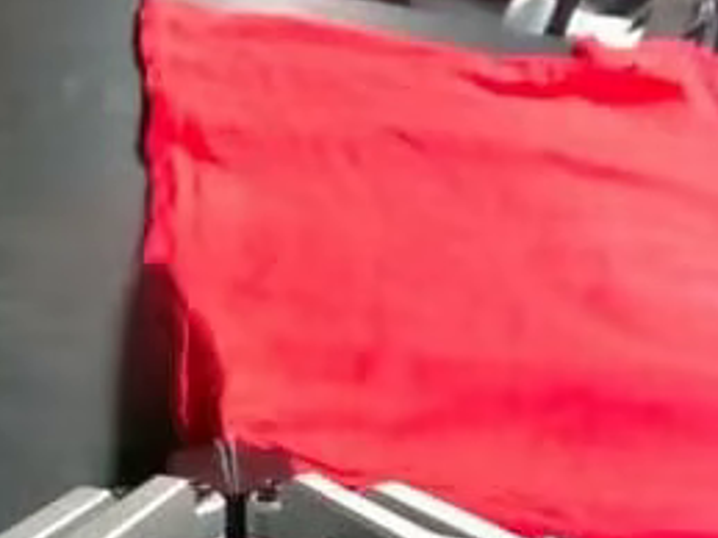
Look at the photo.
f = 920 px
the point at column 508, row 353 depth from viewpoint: 33.3 cm
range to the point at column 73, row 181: 35.5 cm
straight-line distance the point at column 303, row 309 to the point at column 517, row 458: 8.4 cm
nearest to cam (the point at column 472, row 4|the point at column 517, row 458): the point at column 517, row 458
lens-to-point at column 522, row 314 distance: 36.2 cm
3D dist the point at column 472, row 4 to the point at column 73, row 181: 357.6 cm
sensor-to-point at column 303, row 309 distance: 31.9 cm
